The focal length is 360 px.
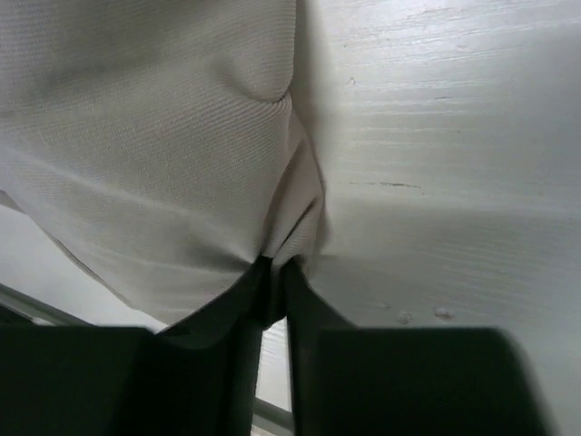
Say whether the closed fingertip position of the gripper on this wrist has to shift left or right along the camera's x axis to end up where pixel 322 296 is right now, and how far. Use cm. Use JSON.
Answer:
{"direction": "right", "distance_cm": 2.0}

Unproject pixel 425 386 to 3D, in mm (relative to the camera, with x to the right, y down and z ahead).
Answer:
(12, 14, 30)

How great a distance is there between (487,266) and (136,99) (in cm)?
12.1

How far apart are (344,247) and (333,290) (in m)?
0.023

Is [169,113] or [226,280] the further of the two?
[226,280]

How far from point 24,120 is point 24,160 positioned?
2.2cm

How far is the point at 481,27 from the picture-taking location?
8.1 cm

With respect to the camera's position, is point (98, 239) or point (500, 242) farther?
point (98, 239)

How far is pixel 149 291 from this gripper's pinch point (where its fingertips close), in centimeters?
6.9

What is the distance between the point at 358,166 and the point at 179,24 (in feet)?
0.219

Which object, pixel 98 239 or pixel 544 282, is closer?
pixel 544 282

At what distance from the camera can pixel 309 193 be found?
12.1 centimetres

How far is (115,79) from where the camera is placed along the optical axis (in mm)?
109

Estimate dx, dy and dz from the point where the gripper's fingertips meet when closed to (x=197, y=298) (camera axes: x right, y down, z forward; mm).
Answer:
(-37, 19, 17)

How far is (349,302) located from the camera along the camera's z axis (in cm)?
14.4

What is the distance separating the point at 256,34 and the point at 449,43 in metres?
0.050

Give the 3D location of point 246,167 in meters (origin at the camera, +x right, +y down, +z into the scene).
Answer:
(-0.014, -0.018, 0.113)

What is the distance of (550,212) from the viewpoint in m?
0.092

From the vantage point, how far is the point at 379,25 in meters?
0.091

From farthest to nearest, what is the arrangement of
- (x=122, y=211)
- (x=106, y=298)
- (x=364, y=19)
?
(x=106, y=298)
(x=122, y=211)
(x=364, y=19)

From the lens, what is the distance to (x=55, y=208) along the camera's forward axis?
0.493ft

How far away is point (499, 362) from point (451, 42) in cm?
8.0

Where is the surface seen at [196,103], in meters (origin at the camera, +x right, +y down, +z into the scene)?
(-0.028, -0.036, 0.105)

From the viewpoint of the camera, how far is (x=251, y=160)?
0.367 ft

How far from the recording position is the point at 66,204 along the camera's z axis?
14.7cm

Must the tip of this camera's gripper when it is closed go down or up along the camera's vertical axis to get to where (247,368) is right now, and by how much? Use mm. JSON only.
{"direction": "down", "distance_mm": 22}

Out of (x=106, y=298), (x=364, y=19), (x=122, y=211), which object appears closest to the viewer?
(x=364, y=19)
